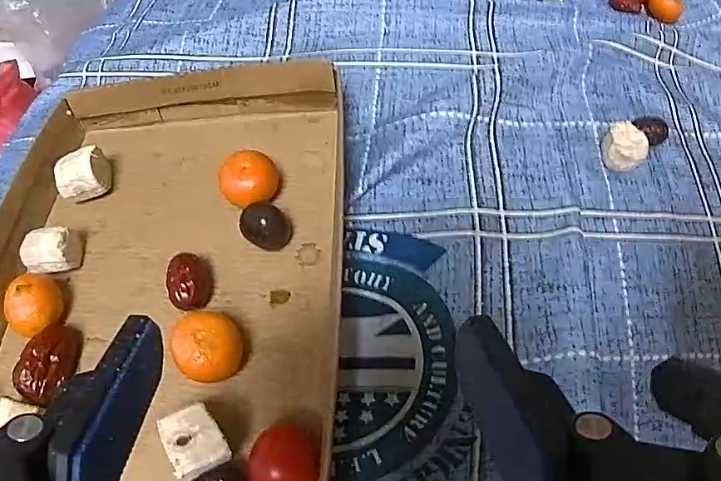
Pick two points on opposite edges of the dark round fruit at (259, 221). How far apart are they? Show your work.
Actual size ≈ 3.0 cm
Edges: (243, 209), (289, 244)
Size in the image = √((289 − 243)² + (244 − 209)²) = 58 px
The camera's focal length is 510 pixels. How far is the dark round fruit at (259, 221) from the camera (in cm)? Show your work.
Depth = focal length × actual size / size in the image = 510 × 3.0 / 58 = 26.4 cm
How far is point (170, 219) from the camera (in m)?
0.296
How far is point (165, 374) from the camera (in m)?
0.234
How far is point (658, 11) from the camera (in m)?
0.345
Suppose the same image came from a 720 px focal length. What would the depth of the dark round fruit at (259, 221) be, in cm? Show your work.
Depth = focal length × actual size / size in the image = 720 × 3.0 / 58 = 37.2 cm
